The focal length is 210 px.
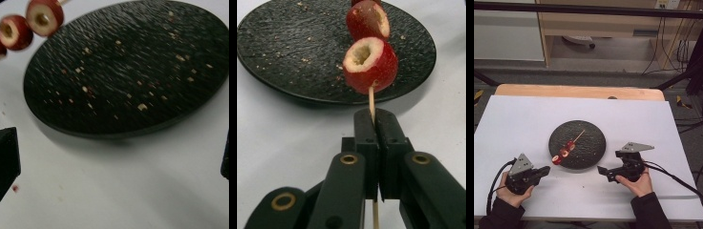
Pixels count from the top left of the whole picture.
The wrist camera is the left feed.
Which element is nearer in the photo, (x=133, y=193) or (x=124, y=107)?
(x=133, y=193)

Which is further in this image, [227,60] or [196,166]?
[227,60]

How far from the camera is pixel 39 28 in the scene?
169mm

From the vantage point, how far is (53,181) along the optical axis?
164mm

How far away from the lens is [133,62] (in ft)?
0.711

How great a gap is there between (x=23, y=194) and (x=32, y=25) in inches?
5.46

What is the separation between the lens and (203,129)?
0.168 meters

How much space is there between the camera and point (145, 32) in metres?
0.241

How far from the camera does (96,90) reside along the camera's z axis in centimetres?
20.3

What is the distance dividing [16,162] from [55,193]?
0.281 feet

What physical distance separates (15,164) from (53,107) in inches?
4.49

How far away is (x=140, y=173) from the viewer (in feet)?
0.510

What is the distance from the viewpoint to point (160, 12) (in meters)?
0.247

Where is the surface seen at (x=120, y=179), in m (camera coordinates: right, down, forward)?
(0.004, 0.049, 0.155)

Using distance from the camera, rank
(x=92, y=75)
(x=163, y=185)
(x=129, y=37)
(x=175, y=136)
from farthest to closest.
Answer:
1. (x=129, y=37)
2. (x=92, y=75)
3. (x=175, y=136)
4. (x=163, y=185)

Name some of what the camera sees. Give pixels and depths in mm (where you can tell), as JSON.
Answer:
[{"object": "plate", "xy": [165, 61], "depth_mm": 206}, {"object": "rings", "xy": [15, 29]}]

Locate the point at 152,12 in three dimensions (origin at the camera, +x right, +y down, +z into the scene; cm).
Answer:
(4.5, -12.2, 25.2)

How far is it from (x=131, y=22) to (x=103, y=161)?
17.7 centimetres
